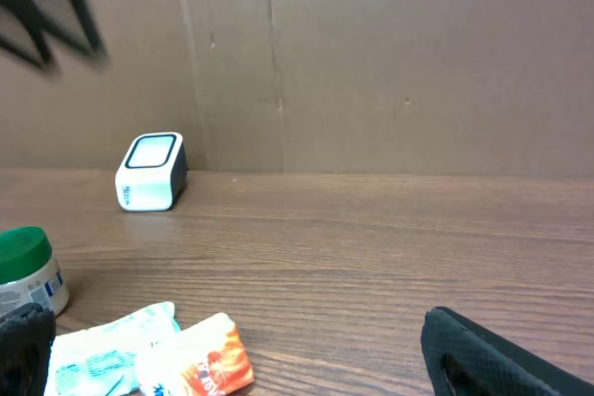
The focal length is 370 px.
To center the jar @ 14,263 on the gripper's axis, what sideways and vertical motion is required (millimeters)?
212 mm left, 132 mm down
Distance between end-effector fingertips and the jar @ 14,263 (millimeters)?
323 mm
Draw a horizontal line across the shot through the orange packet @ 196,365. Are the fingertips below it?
No
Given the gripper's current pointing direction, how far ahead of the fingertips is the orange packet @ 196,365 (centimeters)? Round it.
12 cm
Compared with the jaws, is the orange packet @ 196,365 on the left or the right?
Left
